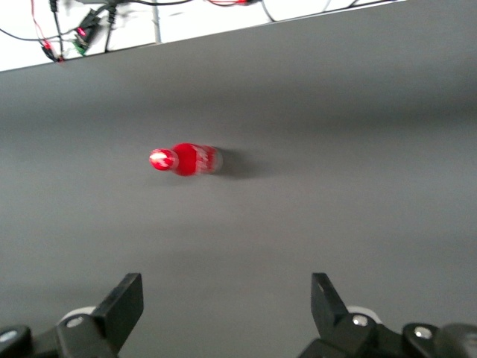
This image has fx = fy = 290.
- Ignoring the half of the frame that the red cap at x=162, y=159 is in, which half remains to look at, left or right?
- Right
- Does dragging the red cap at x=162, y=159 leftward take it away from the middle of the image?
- Yes
